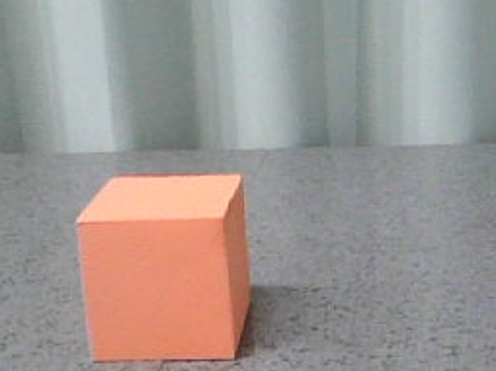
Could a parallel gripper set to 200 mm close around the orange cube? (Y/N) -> Y
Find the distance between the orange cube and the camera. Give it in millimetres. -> ~383 mm
